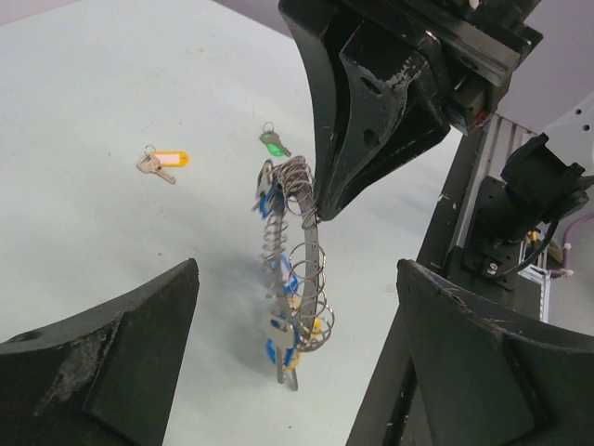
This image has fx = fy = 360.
Compared with the jaws, the yellow-headed key seen at (165, 161) is further to the left in the image.
Left/right direction to push the green-headed key seen at (272, 143) to the yellow-headed key seen at (165, 161): left.
